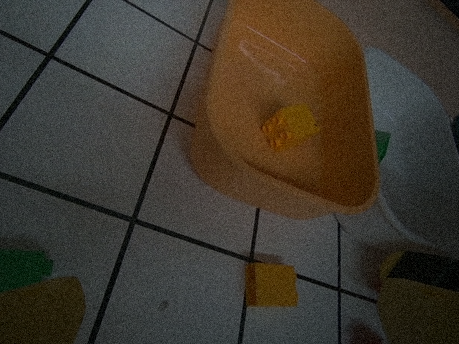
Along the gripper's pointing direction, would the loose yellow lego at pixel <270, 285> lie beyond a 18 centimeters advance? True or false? False.
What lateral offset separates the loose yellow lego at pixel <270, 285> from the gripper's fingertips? Right: 3.1 centimeters.
